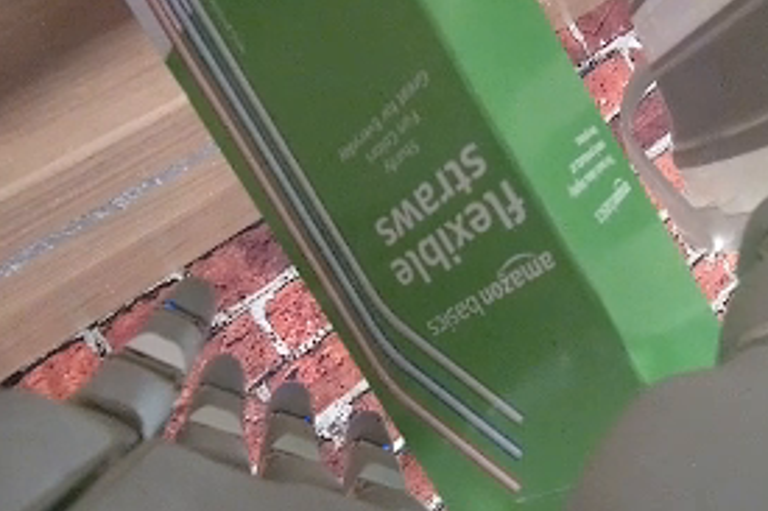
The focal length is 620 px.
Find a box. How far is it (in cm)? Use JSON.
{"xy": [437, 171], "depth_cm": 14.1}
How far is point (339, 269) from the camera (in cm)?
17.0
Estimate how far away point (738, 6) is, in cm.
24.9
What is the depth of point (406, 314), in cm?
16.3
